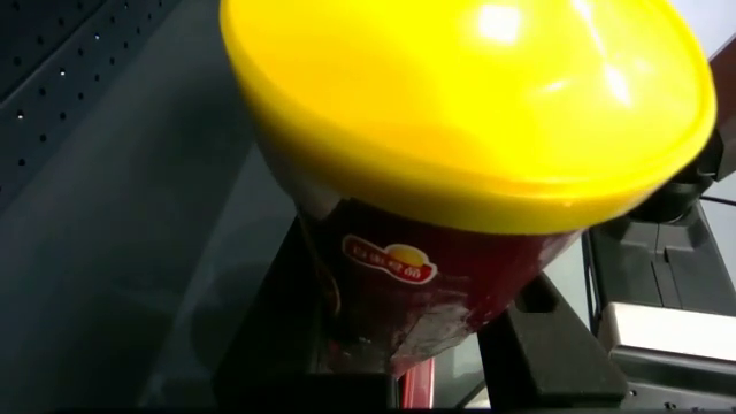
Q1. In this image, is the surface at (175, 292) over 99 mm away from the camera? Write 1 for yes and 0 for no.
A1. 1

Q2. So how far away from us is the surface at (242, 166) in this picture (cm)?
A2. 30.3 cm

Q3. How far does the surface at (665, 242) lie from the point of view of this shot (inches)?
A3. 18.4 in

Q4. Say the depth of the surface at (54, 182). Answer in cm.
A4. 29.3 cm

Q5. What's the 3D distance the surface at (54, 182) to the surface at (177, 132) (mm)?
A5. 96 mm

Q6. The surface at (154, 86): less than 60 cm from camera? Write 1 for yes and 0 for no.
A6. 1

